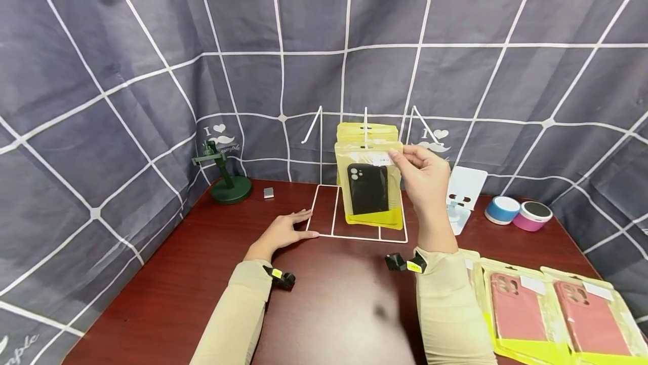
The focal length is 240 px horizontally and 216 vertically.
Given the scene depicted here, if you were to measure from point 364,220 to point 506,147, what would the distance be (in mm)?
418

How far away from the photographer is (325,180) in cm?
77.9

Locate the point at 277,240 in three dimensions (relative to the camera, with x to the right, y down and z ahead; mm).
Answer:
(-98, 148, 549)

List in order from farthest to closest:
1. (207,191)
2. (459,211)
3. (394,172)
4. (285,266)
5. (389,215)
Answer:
(207,191) > (459,211) > (285,266) > (389,215) > (394,172)

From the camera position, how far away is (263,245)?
1.739ft

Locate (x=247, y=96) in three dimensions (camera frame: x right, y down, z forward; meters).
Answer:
(-0.196, -0.255, 0.644)

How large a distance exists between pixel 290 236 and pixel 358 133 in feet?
0.995

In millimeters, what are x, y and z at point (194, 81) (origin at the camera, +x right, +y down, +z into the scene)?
(-305, -271, 584)

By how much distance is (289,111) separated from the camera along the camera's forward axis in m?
0.621

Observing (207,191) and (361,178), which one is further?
(207,191)

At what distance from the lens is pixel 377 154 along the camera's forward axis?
42.4cm

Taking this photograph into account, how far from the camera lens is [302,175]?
77.8 cm

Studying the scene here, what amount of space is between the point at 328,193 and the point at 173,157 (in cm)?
42.9

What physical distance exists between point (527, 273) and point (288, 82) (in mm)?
710

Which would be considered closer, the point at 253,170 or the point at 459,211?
the point at 459,211

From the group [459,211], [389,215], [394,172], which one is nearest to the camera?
[394,172]

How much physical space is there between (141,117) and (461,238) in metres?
0.776

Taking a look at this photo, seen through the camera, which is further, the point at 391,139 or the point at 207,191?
the point at 207,191

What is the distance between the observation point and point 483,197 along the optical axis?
2.371 feet

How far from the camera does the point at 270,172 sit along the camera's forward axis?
2.585 feet

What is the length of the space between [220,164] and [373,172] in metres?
0.451

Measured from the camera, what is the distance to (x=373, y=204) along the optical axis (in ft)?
1.581

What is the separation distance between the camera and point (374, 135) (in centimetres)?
48.0
